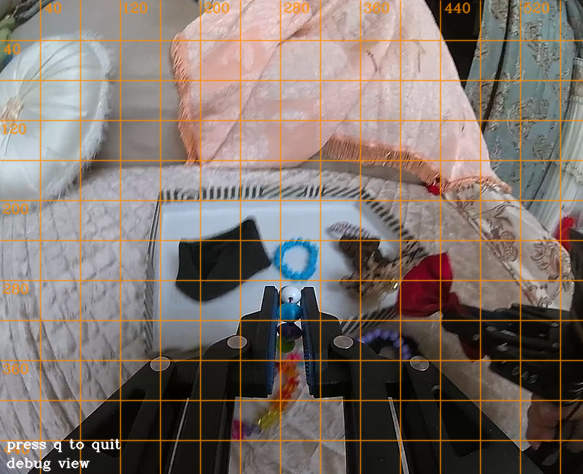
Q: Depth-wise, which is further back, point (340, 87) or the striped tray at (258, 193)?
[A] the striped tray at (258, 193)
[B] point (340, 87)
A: [B] point (340, 87)
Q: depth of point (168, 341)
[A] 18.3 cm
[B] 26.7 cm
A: [A] 18.3 cm
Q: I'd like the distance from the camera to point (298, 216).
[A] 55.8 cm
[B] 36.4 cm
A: [B] 36.4 cm
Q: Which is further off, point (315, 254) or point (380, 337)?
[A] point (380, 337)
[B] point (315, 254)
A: [B] point (315, 254)
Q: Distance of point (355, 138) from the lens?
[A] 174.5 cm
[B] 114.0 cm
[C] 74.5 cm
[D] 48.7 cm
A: [D] 48.7 cm
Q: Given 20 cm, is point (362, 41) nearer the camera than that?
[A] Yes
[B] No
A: [B] No
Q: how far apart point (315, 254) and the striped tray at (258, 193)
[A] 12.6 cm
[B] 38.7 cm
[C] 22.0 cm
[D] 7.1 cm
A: [A] 12.6 cm
